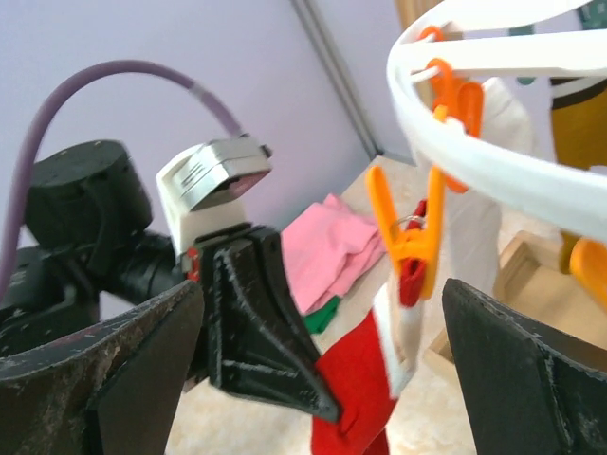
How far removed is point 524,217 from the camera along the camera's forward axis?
0.645 metres

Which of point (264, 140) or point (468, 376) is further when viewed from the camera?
point (264, 140)

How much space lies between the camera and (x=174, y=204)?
233mm

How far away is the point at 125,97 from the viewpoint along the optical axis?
64.0 centimetres

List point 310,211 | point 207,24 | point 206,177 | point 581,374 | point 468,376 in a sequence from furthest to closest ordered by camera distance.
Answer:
point 310,211, point 207,24, point 206,177, point 468,376, point 581,374

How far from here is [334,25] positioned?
0.738 metres

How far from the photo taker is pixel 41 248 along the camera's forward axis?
0.907 feet

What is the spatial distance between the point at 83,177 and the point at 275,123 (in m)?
0.578

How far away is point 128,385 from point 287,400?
173mm

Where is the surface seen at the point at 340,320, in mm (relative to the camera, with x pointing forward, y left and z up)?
(692, -64, -158)

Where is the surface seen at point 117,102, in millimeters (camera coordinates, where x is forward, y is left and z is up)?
(637, 280, 188)

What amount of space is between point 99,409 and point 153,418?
2.8cm

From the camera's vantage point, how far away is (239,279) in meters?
0.240

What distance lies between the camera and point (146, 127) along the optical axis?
2.206 ft

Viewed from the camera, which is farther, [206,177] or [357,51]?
[357,51]

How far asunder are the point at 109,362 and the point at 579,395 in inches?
3.54

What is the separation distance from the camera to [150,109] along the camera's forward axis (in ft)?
2.187
